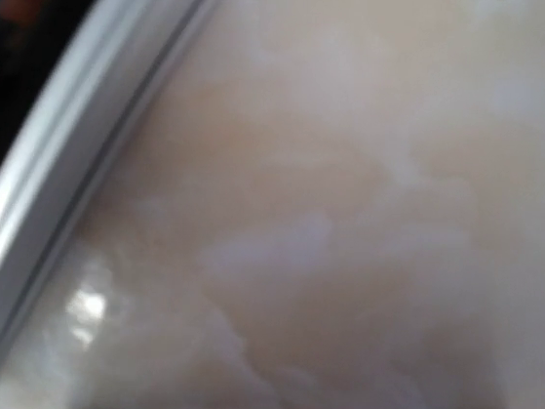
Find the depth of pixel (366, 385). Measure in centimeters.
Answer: Its depth is about 9.2 cm.
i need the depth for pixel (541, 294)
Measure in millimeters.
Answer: Depth: 87 mm.
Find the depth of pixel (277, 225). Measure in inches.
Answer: It's roughly 3.4 in from the lens.
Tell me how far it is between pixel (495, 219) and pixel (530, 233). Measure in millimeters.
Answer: Looks like 8 mm.
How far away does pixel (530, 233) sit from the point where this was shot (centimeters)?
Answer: It's roughly 8.5 cm from the lens.
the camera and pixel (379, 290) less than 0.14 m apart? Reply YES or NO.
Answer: YES
